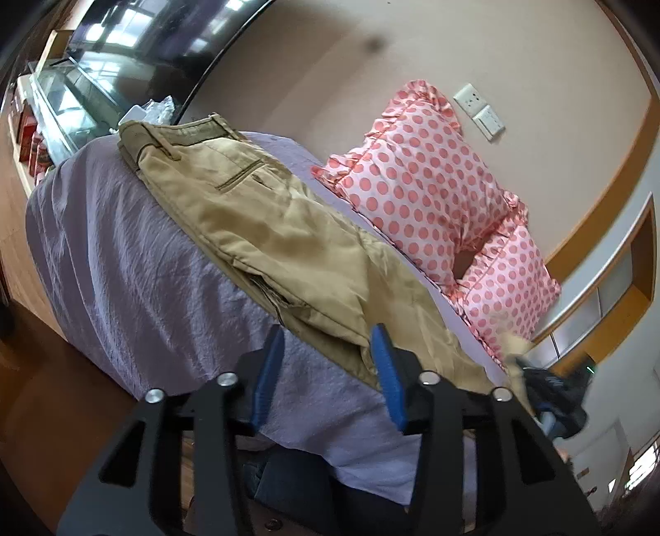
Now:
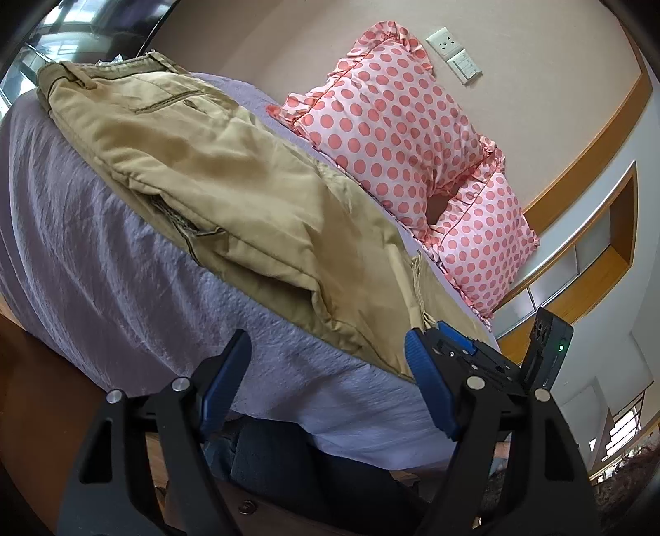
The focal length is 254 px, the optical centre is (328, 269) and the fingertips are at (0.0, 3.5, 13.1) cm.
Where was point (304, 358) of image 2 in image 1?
[347, 396]
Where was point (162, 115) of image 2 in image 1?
[240, 192]
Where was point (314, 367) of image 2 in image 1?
[354, 403]
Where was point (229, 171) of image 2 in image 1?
[298, 249]
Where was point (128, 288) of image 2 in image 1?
[212, 333]
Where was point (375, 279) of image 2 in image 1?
[405, 333]
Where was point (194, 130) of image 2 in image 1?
[266, 209]
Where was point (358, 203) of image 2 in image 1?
[393, 266]
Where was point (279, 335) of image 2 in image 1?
[332, 377]
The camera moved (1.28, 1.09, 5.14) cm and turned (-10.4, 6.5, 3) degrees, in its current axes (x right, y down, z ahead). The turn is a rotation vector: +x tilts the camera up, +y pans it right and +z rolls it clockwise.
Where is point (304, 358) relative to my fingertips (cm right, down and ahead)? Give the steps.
Match in image 1: (347, 396)
Lens distortion: too large to triangulate
Depth by eye ≈ 14.8 cm
Right of the camera ≈ -1.5 cm
Down from the camera ≈ 5.5 cm
From the fingertips = (right, down, depth) - fingertips = (-1.5, 5.5, 14.8) - (0.0, 3.5, 13.1) = (-1.5, 2.0, 1.7) cm
Between the fingers? no
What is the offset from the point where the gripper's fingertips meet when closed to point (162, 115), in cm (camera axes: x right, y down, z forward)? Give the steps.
Match in image 1: (240, 192)
Lens distortion: too large to triangulate
Depth by eye ≈ 11.6 cm
Right of the camera ≈ -10.9 cm
Down from the camera ≈ -10.1 cm
From the fingertips = (right, down, depth) - fingertips = (-10.9, -10.1, 11.6) - (0.0, 3.5, 13.1) = (-10.9, -13.6, -1.5) cm
Between the fingers? no
